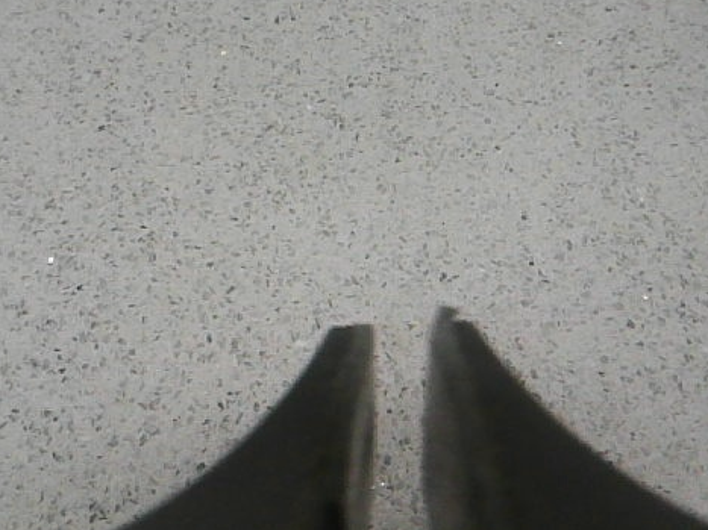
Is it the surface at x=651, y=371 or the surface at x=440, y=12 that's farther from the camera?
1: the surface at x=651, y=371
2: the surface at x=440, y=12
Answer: 2
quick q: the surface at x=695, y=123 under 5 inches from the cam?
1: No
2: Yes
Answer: 1
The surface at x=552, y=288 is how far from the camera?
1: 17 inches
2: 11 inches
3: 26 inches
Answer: 2
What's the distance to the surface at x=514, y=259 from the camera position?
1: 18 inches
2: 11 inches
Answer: 2
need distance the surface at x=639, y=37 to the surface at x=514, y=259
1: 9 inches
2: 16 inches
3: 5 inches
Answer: 3
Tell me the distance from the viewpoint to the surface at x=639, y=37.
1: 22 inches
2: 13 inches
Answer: 2
